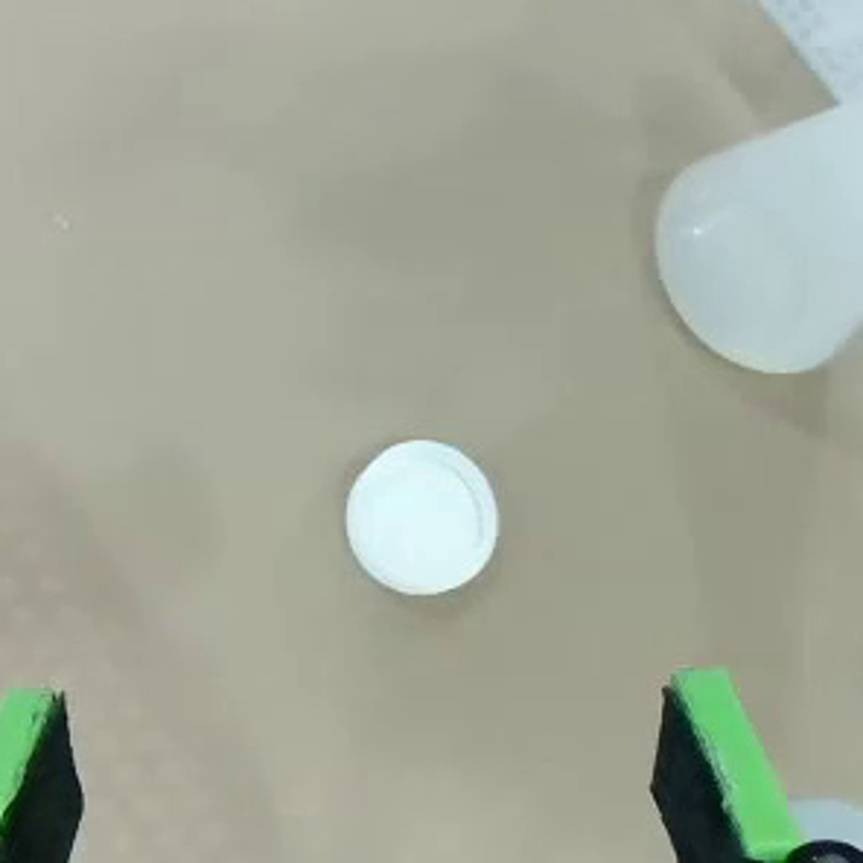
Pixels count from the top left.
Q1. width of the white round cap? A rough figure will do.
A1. Probably around 6 cm.

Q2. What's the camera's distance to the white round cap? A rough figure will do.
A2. 36 cm.

